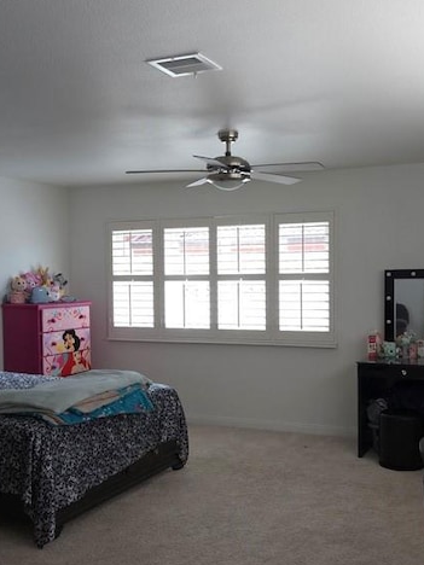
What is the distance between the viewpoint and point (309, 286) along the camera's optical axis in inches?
245

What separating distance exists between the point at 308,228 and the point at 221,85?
3000 mm

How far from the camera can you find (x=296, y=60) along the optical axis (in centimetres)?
304

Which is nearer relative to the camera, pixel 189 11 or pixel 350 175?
pixel 189 11

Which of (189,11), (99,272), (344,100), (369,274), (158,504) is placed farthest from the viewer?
(99,272)

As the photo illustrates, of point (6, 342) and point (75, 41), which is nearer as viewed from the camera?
point (75, 41)

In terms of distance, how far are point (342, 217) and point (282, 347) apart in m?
1.35

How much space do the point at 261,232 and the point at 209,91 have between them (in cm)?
304

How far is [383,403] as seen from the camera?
5415mm

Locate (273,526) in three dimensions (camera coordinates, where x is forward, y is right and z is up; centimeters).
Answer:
(395, 37, -148)

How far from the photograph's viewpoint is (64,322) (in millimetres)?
6659

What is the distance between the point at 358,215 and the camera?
602 cm

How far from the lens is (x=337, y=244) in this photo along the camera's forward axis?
240 inches

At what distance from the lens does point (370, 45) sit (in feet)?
9.27

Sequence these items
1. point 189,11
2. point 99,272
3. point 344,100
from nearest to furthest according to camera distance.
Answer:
point 189,11 < point 344,100 < point 99,272

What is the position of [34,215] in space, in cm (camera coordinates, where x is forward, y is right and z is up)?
(692, -180, 67)

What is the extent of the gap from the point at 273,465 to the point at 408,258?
2166 mm

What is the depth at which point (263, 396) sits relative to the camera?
21.2 feet

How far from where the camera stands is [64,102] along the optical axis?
3766 millimetres

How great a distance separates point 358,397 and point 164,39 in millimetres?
3784

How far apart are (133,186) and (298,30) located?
450cm

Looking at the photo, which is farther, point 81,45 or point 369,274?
point 369,274

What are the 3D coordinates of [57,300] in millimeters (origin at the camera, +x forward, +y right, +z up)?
(6741, -1536, -181)
